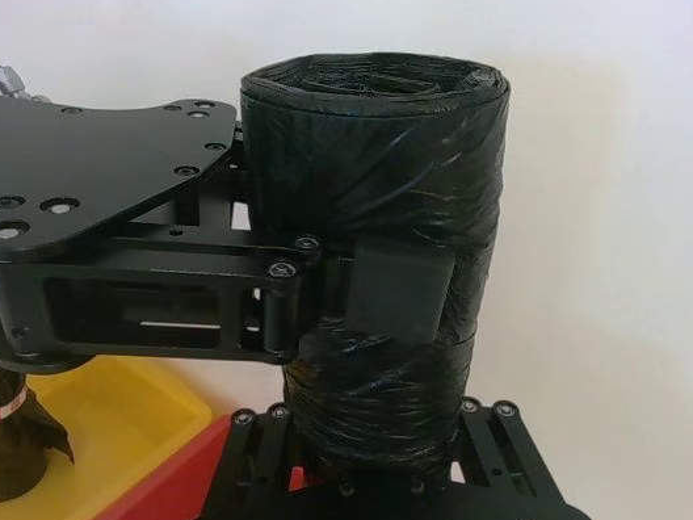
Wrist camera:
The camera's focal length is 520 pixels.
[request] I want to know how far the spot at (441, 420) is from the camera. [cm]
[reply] 12.8 cm.
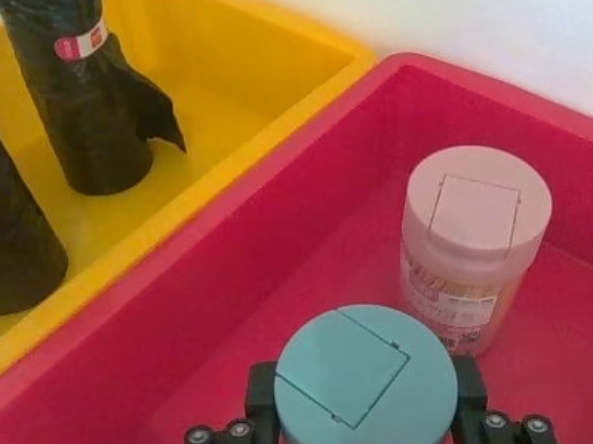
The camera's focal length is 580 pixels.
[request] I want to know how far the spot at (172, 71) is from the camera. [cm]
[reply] 38.1 cm.
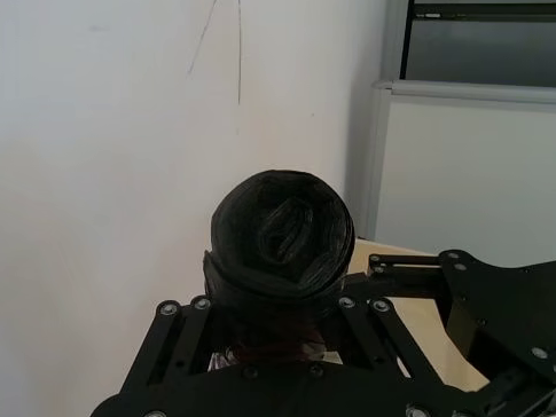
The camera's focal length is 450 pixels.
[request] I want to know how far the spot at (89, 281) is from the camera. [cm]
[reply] 26.6 cm.
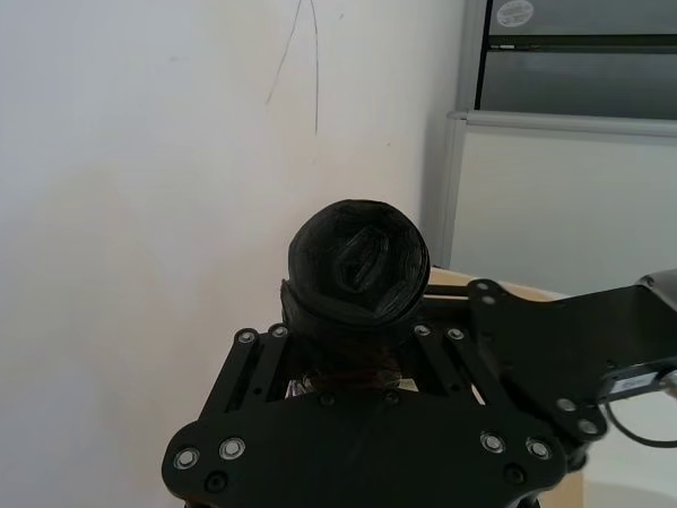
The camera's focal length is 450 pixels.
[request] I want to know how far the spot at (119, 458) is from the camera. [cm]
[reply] 24.8 cm.
